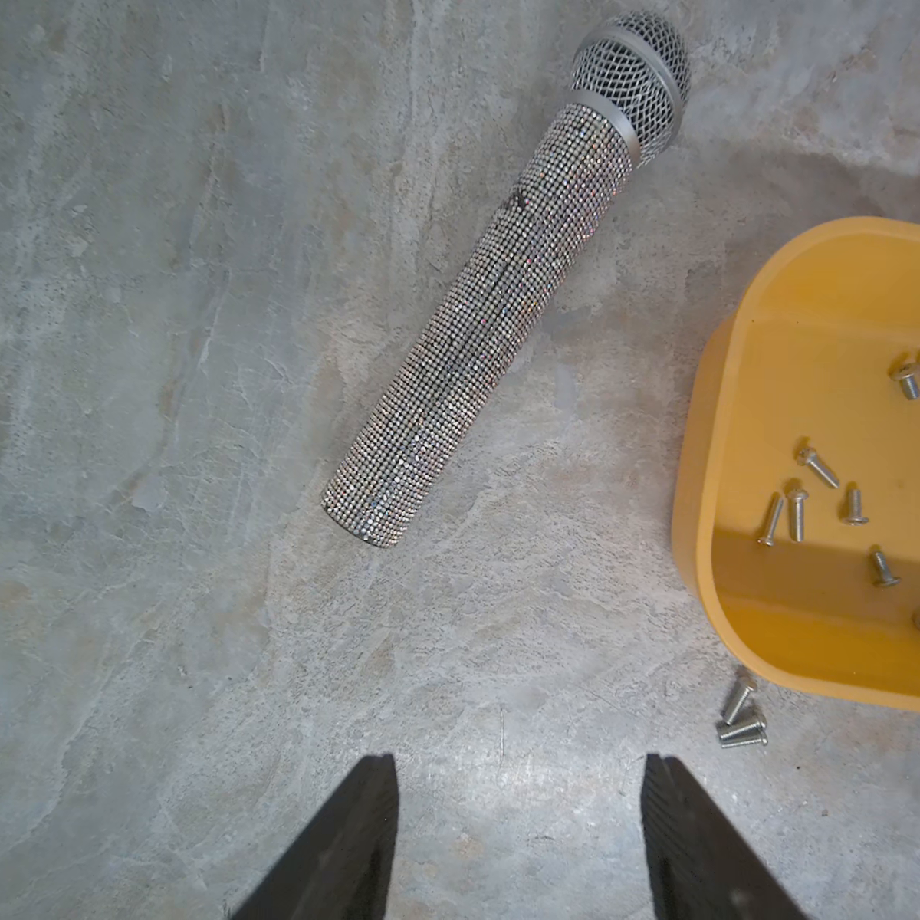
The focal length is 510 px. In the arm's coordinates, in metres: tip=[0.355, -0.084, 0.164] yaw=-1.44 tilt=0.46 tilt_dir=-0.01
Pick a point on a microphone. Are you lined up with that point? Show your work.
Microphone: at (616, 123)
Going straight down, the gripper lands at: (504, 582)
Error right in the picture ≈ 0.043 m
Error up in the picture ≈ 0.177 m
Picture right, in the arm's axes = (cos(yaw), sin(yaw)) = (cos(-1.44), sin(-1.44)) = (0.130, -0.991)
Picture up, in the arm's axes = (-sin(yaw), cos(yaw)) = (0.991, 0.130)
Move = error right × picture right + error up × picture up = 0.043 × (0.130, -0.991) + 0.177 × (0.991, 0.130) = (0.181, -0.020) m
New position = tip + move = (0.355, -0.084) + (0.181, -0.020) = (0.536, -0.104) m
Length of the move = √(0.181² + (-0.020)²) = 0.182 m
Lined up (within 0.02 m)? 0.182 ≥ 0.02, so no
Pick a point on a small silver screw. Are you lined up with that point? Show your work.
Small silver screw: at (811, 461)
Going straight down, the gripper lands at: (504, 582)
Error right in the picture ≈ 0.146 m
Error up in the picture ≈ 0.054 m
Picture right, in the arm's axes = (cos(yaw), sin(yaw)) = (cos(-1.44), sin(-1.44)) = (0.130, -0.991)
Picture up, in the arm's axes = (-sin(yaw), cos(yaw)) = (0.991, 0.130)
Move = error right × picture right + error up × picture up = 0.146 × (0.130, -0.991) + 0.054 × (0.991, 0.130) = (0.072, -0.138) m
New position = tip + move = (0.355, -0.084) + (0.072, -0.138) = (0.427, -0.222) m
Length of the move = √(0.072² + (-0.138)²) = 0.156 m
Lined up (within 0.02 m)? 0.156 ≥ 0.02, so no
